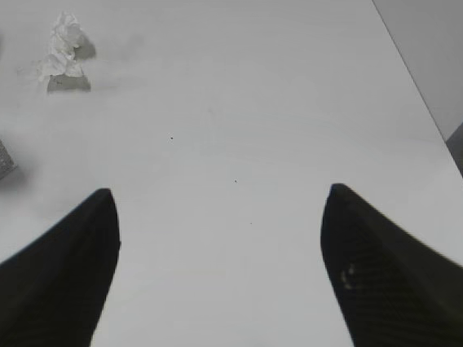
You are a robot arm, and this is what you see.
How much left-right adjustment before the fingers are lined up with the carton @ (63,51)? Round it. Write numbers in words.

Eighteen centimetres left

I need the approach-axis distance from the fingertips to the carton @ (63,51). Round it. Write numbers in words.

Thirty-seven centimetres

